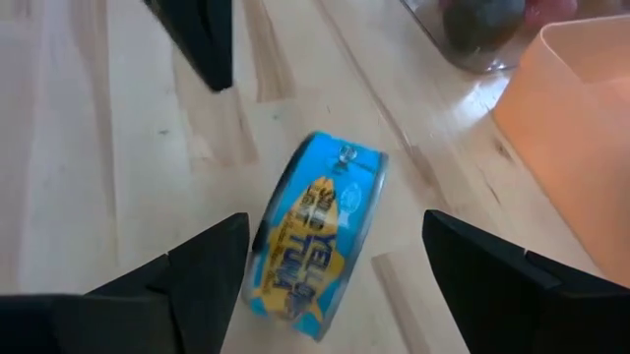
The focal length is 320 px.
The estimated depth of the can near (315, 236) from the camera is 103 mm.
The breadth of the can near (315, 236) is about 33 mm.
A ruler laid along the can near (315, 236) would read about 69 mm.
